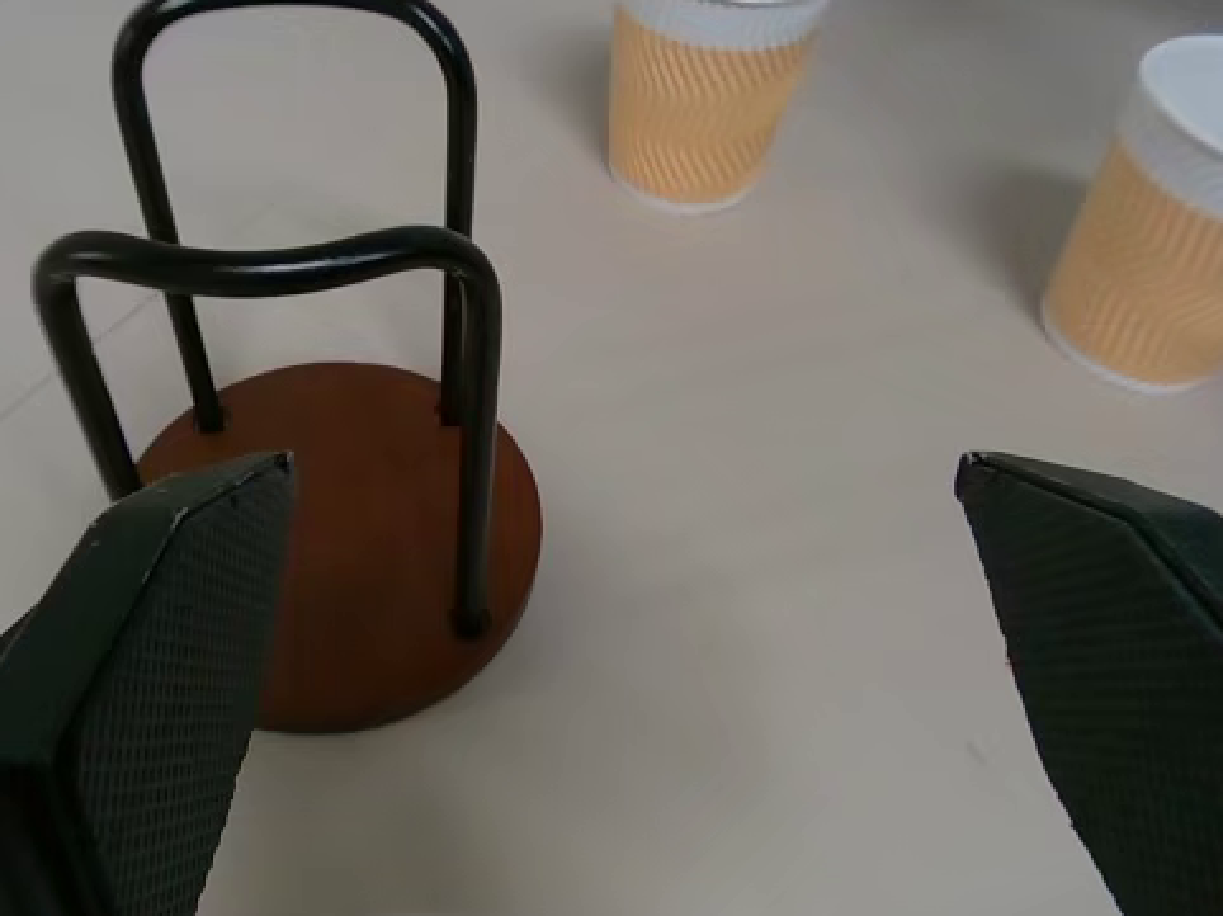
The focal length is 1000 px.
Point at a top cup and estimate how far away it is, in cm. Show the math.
Location: (729, 19)
Opposite edges: (617, 12), (793, 85)
Size in pixels = √((793 - 617)² + (85 - 12)²) = 191 px
True size ≈ 6.0 cm
Depth = focal length · true size / size in pixels = 1000 · 6.0 / 191 = 31.4 cm
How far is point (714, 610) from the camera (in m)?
0.250
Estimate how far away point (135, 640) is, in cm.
6.6
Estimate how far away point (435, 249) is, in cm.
14.3
